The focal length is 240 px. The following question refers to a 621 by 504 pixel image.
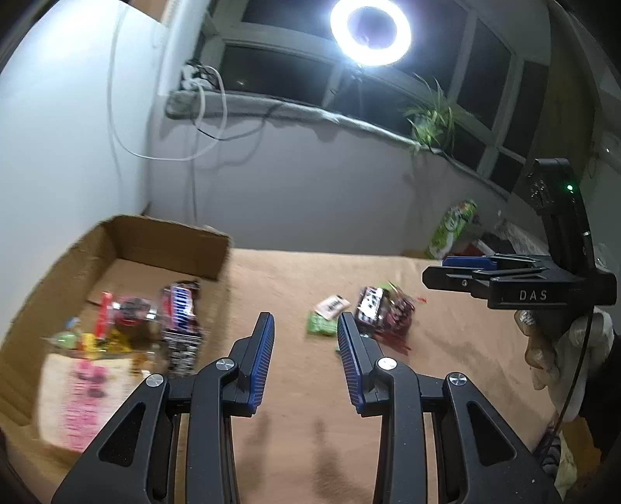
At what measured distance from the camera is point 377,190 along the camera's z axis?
0.761 m

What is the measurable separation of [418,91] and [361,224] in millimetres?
1214

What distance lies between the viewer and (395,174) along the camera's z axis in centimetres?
73.6

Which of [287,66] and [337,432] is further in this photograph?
[287,66]

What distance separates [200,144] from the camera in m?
0.546

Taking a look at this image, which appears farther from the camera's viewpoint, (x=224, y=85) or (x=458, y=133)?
(x=458, y=133)

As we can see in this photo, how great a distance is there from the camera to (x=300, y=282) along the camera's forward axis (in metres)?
0.294

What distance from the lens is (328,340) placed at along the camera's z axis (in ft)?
0.768

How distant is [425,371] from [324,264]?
198mm

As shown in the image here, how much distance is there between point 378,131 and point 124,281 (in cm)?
72.5

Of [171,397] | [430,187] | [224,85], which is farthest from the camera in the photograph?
[224,85]

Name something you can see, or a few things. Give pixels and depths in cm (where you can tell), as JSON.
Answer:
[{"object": "green bag", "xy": [452, 229], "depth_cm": 87.0}, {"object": "pale packet", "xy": [330, 304], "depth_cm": 26.8}, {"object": "cardboard box", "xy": [167, 229], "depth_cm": 22.1}, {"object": "green packet", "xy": [321, 329], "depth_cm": 23.7}, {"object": "tan cloth", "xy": [310, 426], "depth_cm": 15.7}, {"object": "pink-printed packet", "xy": [83, 395]}]

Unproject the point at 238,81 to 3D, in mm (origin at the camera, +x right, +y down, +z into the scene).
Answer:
(-374, -981, 1029)

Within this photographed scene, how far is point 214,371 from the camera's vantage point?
0.073 m

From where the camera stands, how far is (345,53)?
53.4 cm

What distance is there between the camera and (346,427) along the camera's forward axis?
0.161 m

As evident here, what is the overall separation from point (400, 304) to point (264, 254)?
18.5 centimetres

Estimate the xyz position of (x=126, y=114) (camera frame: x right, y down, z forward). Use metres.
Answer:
(-0.370, -0.294, 0.321)
